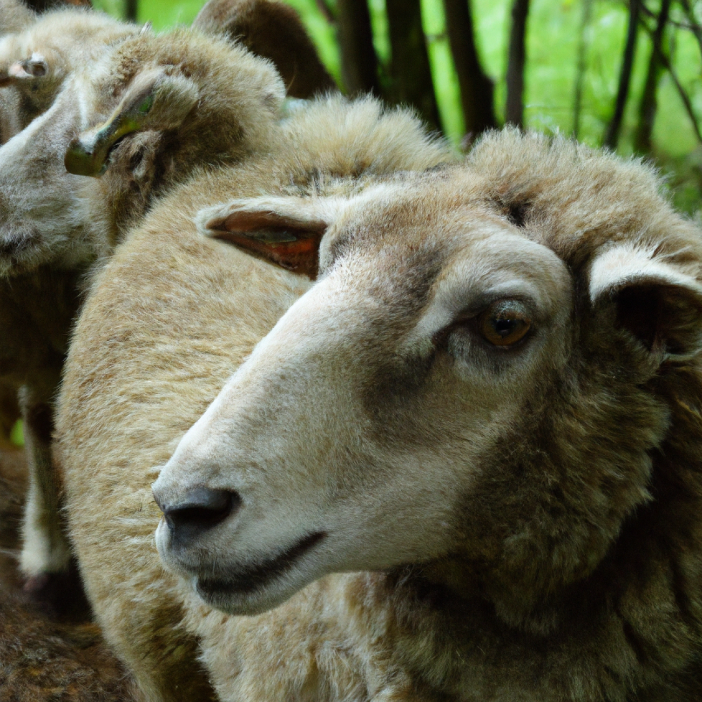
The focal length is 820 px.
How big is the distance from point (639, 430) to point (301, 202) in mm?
1073

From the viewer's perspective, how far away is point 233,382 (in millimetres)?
1856

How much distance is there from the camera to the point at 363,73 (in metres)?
5.18

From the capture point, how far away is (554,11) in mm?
6746

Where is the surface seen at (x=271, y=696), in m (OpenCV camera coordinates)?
(-0.22, 0.97, 2.31)

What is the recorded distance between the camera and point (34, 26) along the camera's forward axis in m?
4.27

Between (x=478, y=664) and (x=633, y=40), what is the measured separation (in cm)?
383

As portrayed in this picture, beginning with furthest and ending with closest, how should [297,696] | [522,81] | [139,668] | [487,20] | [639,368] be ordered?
[487,20] > [522,81] > [139,668] > [297,696] > [639,368]

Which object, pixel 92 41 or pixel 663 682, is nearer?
pixel 663 682

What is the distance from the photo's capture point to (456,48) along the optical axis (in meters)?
5.02

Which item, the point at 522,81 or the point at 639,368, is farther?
the point at 522,81

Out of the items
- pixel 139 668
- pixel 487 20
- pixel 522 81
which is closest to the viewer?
pixel 139 668

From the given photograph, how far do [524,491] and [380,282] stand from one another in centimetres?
59

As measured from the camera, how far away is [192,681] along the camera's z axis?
9.58ft

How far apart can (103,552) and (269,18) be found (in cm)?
319

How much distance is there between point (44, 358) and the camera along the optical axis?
4.03m

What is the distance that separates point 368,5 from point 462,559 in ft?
13.4

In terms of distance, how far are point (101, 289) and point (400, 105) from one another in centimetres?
185

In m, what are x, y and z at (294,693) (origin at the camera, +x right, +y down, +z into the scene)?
(-0.16, 0.95, 2.29)

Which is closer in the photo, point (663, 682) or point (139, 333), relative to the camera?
point (663, 682)

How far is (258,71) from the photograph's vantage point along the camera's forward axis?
3.78 metres

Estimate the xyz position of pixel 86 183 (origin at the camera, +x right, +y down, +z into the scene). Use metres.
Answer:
(-1.19, -0.75, 3.69)

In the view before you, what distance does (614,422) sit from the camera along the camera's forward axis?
6.19 feet
